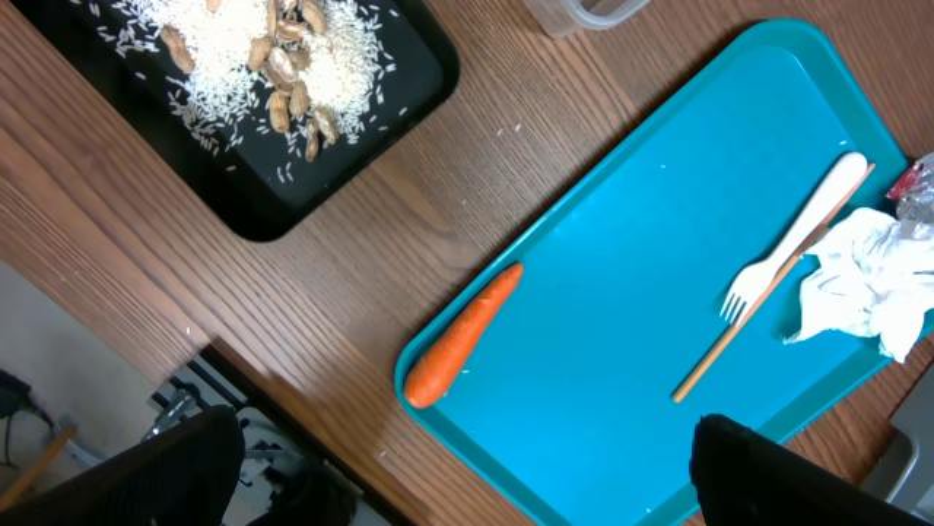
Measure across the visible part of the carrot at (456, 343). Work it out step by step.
True size ≈ 13.4 cm
Edge pixels: (412, 403), (517, 263)
Apparent size = sqrt((517 - 412)^2 + (403 - 263)^2) = 175 px
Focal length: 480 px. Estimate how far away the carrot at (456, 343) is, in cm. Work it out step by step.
Depth = focal length * true size / apparent size = 480 * 13.4 / 175 = 36.8 cm
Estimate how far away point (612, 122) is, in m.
0.346
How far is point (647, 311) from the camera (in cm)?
38.5
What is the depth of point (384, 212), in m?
0.351
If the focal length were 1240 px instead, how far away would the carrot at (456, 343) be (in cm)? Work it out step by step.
Depth = focal length * true size / apparent size = 1240 * 13.4 / 175 = 94.9 cm
